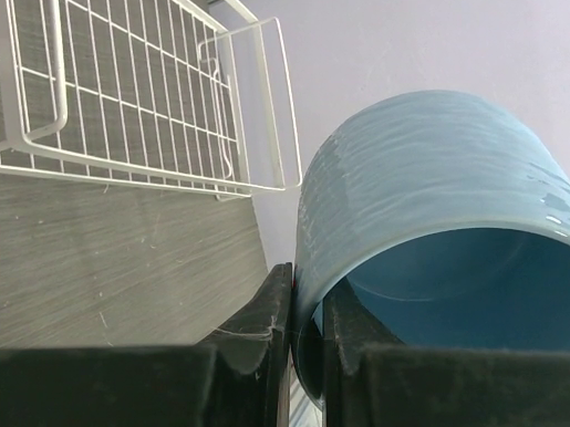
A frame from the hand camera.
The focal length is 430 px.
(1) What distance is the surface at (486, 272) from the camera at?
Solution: Depth: 6.4 in.
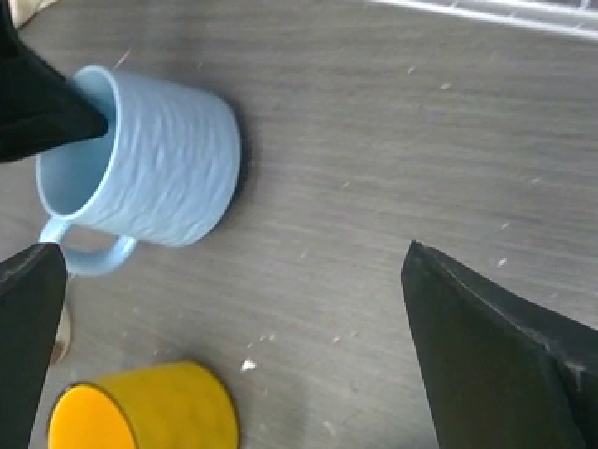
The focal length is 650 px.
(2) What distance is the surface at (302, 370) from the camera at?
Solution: Depth: 15.2 in.
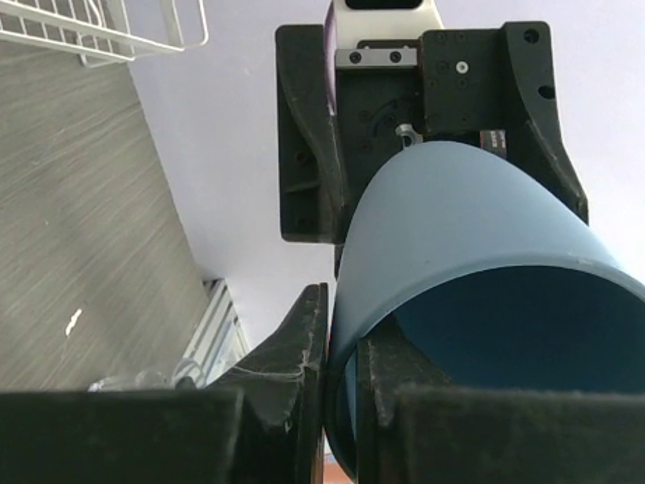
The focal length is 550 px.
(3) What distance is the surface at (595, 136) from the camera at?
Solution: Depth: 29.5 in.
